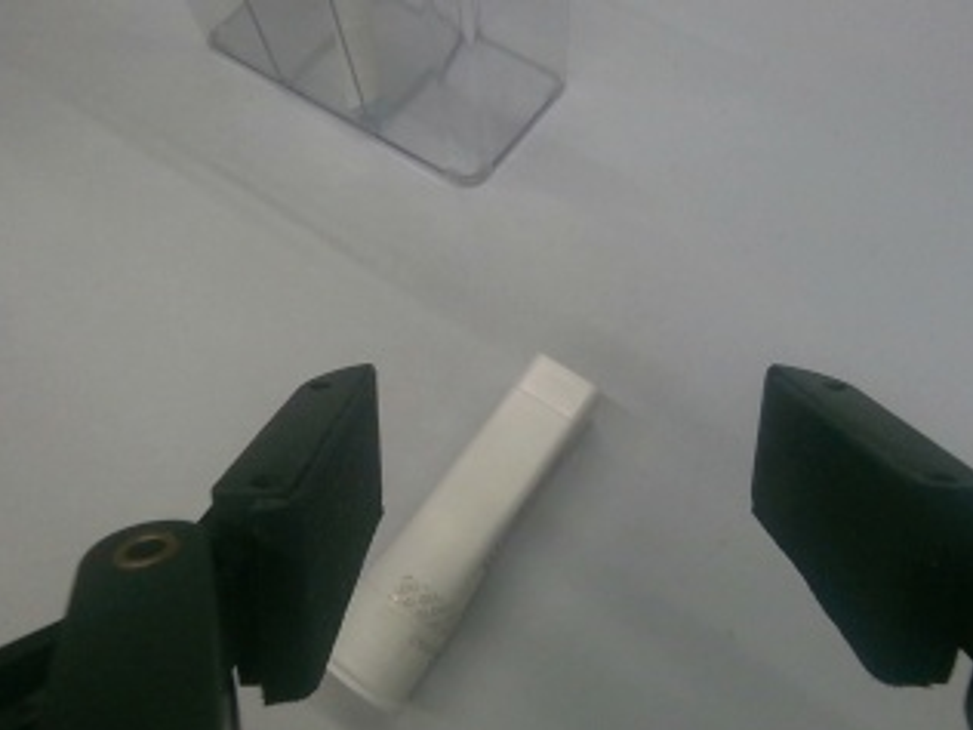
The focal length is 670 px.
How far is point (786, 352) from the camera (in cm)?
19.2
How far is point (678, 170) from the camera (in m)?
0.219
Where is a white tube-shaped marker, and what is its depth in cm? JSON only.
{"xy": [420, 583], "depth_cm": 14.8}
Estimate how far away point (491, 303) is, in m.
0.201
